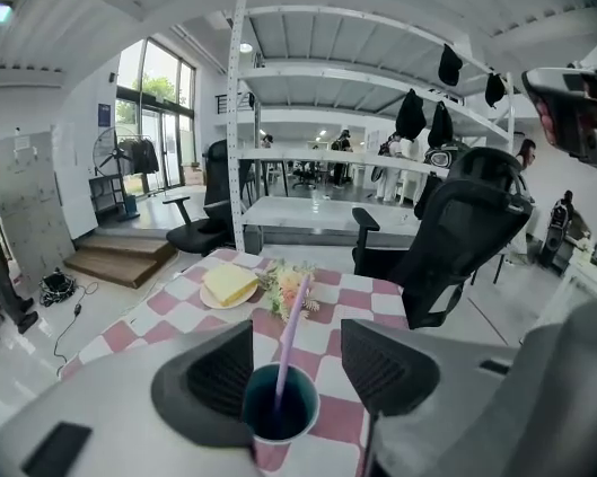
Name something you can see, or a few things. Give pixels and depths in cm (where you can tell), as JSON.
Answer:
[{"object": "flowers", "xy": [277, 284]}, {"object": "cup", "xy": [281, 412]}, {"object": "thin lilac straw", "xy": [288, 333]}, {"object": "yellow block", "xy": [228, 282], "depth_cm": 39.4}]

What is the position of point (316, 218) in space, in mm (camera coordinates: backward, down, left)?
(-974, -118, -105)

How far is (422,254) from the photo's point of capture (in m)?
0.474

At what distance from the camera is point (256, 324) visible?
32.7 cm

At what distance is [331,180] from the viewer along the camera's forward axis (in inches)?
189.48

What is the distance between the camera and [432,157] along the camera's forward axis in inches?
41.99

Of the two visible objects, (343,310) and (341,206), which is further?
(341,206)

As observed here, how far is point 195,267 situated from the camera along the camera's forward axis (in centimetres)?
48.4

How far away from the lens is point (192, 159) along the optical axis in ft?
15.895

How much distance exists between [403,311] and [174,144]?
5956 millimetres

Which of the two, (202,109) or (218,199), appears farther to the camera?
(202,109)

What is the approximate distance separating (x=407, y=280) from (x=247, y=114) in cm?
674.3

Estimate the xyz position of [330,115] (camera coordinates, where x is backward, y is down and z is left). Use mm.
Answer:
(-5224, -4360, -1131)

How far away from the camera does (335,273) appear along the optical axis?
0.500 meters

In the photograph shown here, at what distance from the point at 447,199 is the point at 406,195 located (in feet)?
13.542

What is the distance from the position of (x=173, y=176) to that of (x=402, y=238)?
5.602 m

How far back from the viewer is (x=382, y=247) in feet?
5.564

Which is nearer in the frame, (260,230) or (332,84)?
(332,84)
